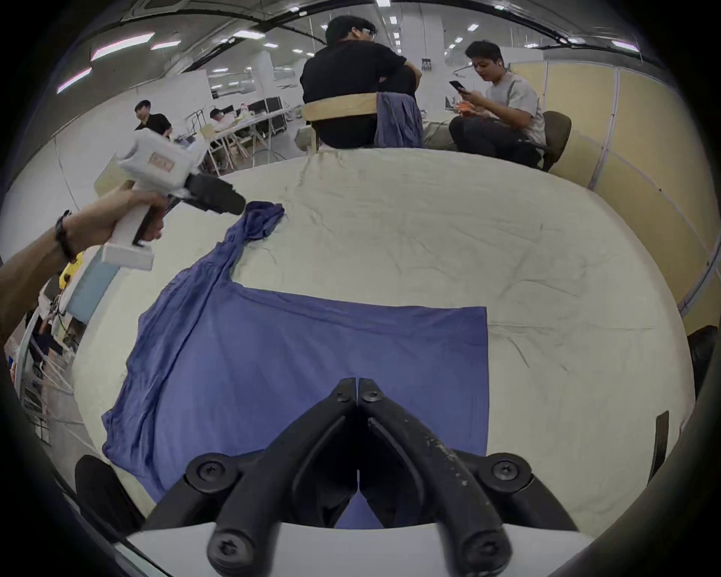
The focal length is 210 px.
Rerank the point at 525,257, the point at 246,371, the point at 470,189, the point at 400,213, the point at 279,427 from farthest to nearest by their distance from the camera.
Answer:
the point at 470,189, the point at 400,213, the point at 525,257, the point at 246,371, the point at 279,427

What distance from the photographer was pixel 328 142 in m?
0.926

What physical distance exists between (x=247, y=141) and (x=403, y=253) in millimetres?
5360

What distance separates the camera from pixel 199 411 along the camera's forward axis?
7.19 inches

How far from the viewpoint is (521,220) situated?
344 millimetres

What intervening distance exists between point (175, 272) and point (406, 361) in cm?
51.0

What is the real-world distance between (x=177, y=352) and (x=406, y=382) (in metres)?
0.325

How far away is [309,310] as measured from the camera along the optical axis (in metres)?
0.262

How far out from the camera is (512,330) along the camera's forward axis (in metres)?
0.211

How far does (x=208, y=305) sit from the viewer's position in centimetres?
28.4

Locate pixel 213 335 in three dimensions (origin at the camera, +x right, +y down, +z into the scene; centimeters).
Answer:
(-20.7, 6.6, 25.0)

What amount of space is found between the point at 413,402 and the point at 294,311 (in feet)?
0.581

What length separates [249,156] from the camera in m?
3.377

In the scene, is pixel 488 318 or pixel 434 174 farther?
pixel 434 174

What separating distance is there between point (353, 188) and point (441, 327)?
0.386 metres

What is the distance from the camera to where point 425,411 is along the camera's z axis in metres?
0.175

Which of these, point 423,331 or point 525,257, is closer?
point 423,331

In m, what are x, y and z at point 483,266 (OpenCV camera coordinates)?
(0.180, -0.034, 0.279)

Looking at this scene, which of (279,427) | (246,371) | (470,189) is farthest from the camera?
(470,189)

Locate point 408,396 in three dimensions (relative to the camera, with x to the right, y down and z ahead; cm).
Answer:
(4.6, 10.4, 18.7)

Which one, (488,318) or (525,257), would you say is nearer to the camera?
(488,318)

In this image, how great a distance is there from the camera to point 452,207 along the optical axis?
38.3cm

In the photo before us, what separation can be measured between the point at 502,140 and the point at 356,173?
895 mm
